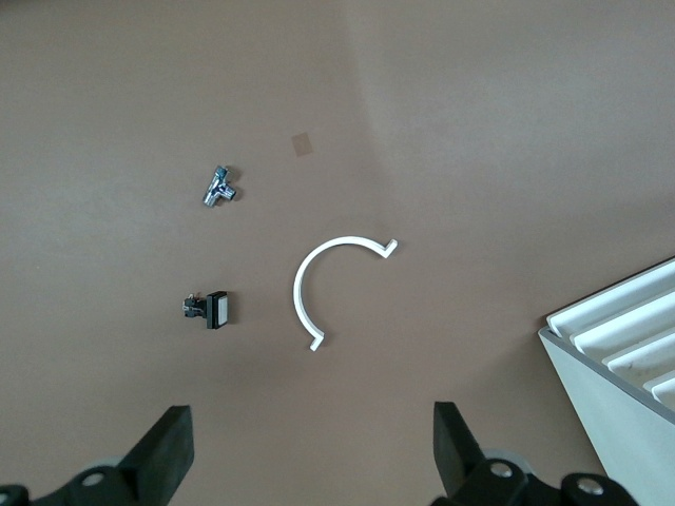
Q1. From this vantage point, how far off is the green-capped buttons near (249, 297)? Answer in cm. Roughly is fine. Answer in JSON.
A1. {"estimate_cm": null}

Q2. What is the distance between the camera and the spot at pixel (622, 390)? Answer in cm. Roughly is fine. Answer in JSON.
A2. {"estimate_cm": 41}

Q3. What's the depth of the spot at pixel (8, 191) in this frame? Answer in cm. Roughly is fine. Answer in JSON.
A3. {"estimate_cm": 60}

